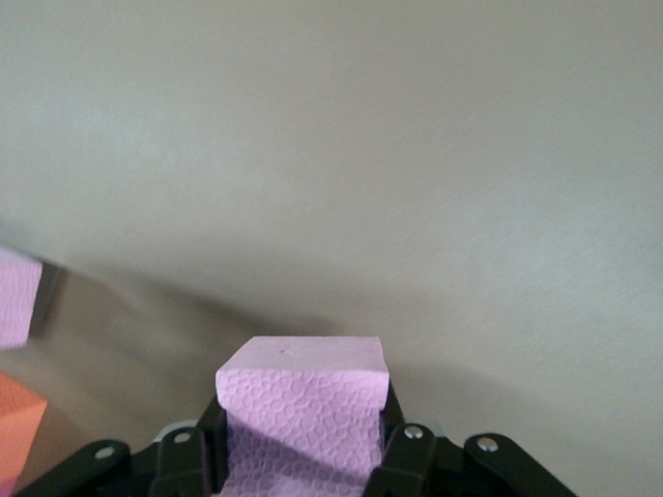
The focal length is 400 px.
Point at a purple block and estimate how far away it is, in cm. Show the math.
Location: (303, 399)
Opposite edges: (228, 416), (378, 416)
Span in pixels = 378 - 228 = 150 px
True span ~ 4.8 cm
Depth = focal length * true span / span in pixels = 400 * 4.8 / 150 = 12.8 cm
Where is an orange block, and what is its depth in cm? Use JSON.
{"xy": [22, 406], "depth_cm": 29.0}
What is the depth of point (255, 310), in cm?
27.5
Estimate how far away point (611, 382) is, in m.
0.23
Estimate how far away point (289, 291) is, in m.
0.27
